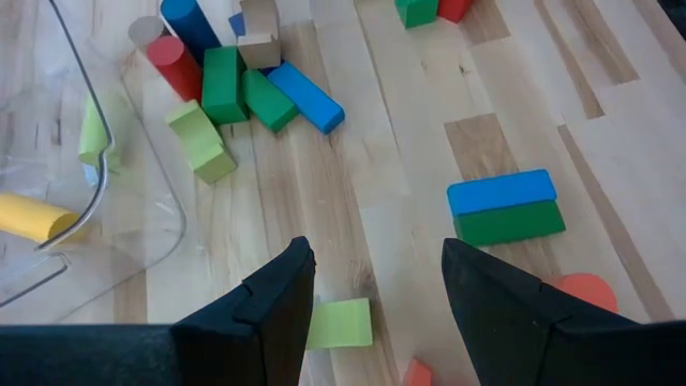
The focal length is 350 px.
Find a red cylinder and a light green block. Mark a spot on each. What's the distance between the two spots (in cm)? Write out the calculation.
Red cylinder: at (173, 60), depth ≈ 26.7 cm
Light green block: at (341, 317), depth ≈ 23.7 cm
Difference in the image plane ≈ 22.9 cm
Depth difference = 26.7 - 23.7 = 3.0 cm
Straight-line distance = √(difference in the image plane² + depth difference²) = √(22.9² + 3.0²) = 23.1 cm
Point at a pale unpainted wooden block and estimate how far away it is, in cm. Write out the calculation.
Position in the image: (258, 44)
Opposite edges: (239, 50), (280, 50)
Span in pixels = 280 - 239 = 41 px
True span ≈ 3.4 cm
Depth = focal length · true span / span in pixels = 350 · 3.4 / 41 = 29.0 cm
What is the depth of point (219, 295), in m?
0.265
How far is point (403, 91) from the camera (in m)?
0.313
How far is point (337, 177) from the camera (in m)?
0.290
